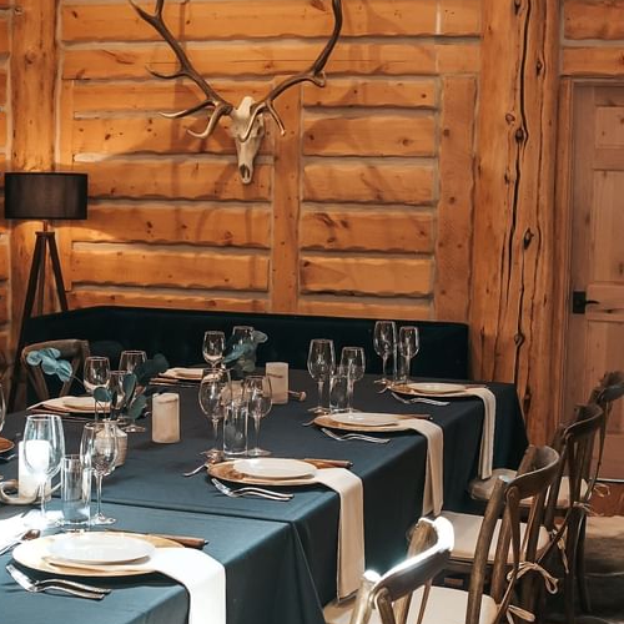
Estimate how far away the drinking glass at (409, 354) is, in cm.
506.6
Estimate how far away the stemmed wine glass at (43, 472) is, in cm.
281.6
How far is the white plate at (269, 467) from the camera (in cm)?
338.3
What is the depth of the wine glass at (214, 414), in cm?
358.0
